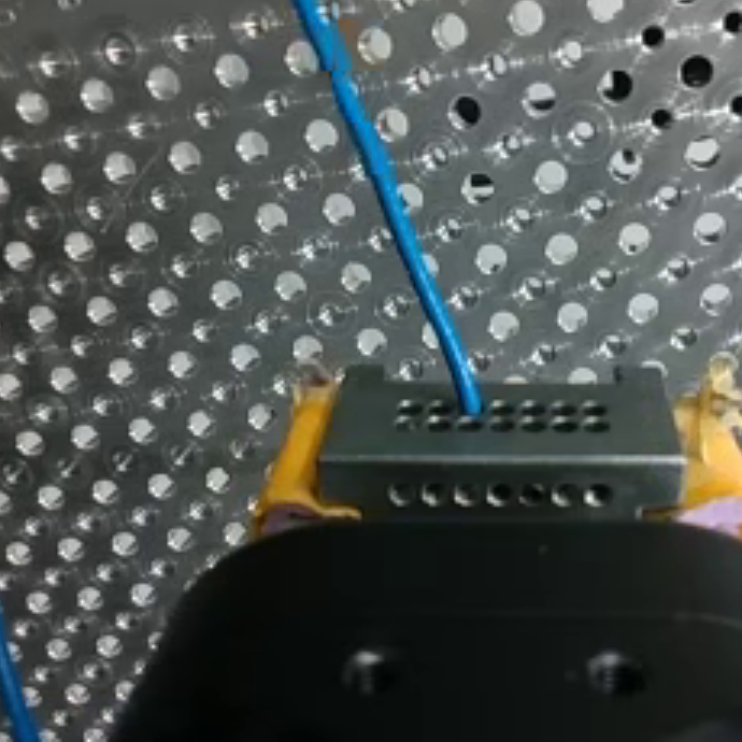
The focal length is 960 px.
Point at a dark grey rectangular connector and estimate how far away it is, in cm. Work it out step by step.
Pixel: (569, 453)
Edges: (324, 443), (679, 443)
Size in the image = 679 - 324 = 355 px
Physical size ≈ 4.2 cm
Distance = focal length * physical size / size in the image = 960 * 4.2 / 355 = 11.4 cm
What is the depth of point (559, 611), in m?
0.077
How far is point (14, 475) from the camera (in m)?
0.323
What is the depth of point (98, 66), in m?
0.265
